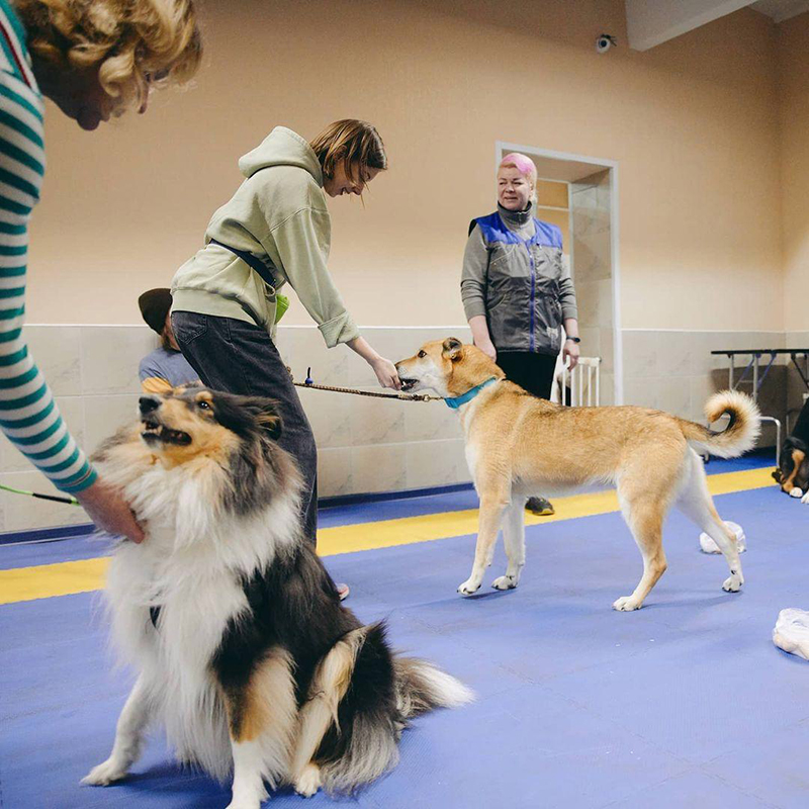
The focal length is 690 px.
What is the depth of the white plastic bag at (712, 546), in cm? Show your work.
Endpoints: (699, 538), (746, 538)
Actual span ≈ 21.8 cm
Span in the image = 746 − 699 = 47 px
Distance = focal length × actual span / span in the image = 690 × 21.8 / 47 = 320.0 cm
